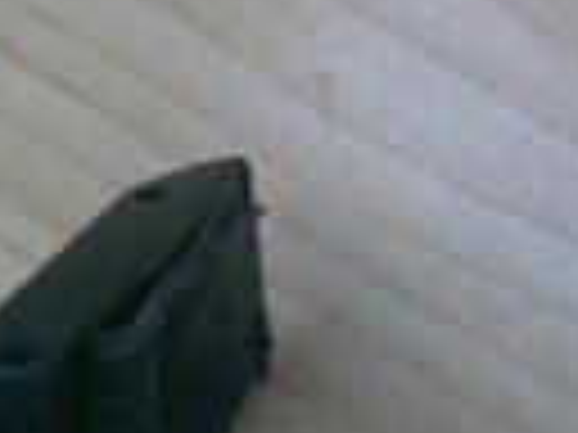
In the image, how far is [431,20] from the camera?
0.405 ft

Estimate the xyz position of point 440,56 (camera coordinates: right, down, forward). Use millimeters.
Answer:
(19, -20, 121)

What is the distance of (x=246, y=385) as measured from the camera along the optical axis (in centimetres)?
9.6

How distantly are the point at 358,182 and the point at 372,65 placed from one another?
16mm

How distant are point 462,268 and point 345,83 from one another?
2.9 cm

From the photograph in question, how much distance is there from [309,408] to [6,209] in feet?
0.143

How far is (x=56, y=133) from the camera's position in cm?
12.8

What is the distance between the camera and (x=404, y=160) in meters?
0.116

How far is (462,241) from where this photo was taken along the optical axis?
0.110 metres

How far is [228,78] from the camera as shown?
0.413 feet

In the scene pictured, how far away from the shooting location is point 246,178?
0.092 meters

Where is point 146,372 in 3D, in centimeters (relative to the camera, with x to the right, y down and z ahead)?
(-0.9, 1.0, 6.9)

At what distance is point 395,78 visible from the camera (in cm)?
12.1

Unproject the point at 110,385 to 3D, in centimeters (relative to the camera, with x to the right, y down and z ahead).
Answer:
(-1.1, 1.1, 6.8)

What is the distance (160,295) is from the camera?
0.240 feet

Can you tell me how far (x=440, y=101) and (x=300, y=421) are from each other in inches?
1.60
